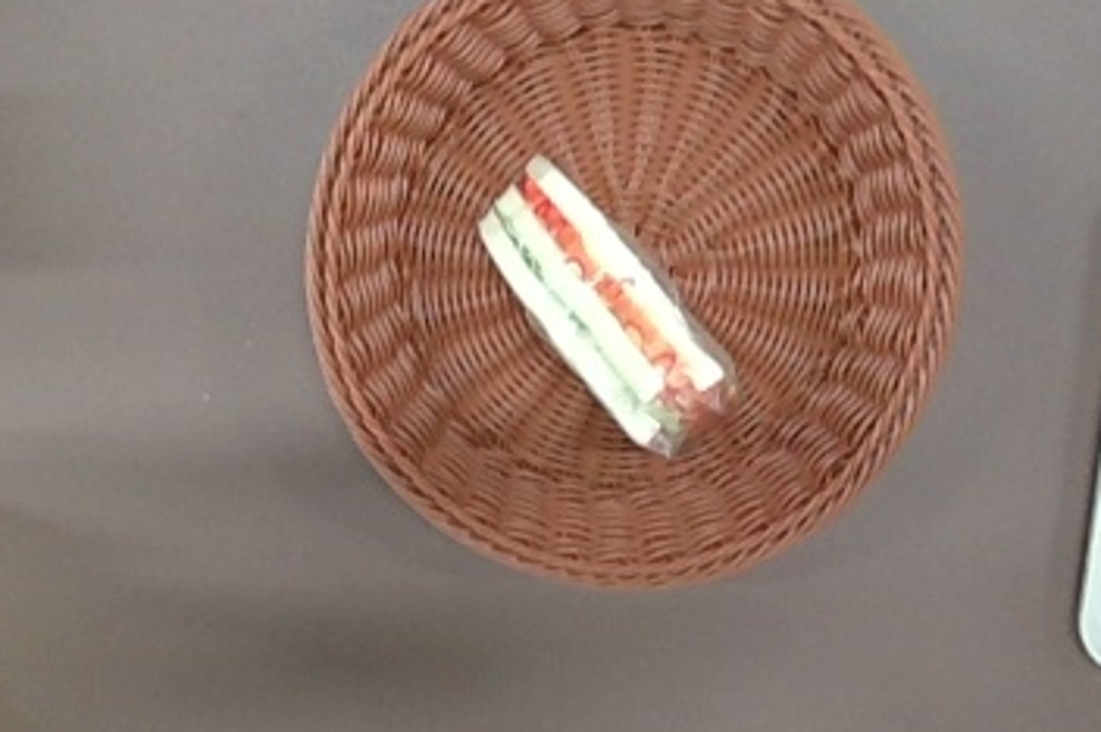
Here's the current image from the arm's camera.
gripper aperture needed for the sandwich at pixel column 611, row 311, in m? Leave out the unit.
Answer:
0.051
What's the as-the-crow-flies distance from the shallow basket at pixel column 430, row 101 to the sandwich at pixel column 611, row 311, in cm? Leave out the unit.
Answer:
13.7
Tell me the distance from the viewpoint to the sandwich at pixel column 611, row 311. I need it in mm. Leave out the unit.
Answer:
508
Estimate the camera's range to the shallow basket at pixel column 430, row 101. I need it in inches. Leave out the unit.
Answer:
21.7
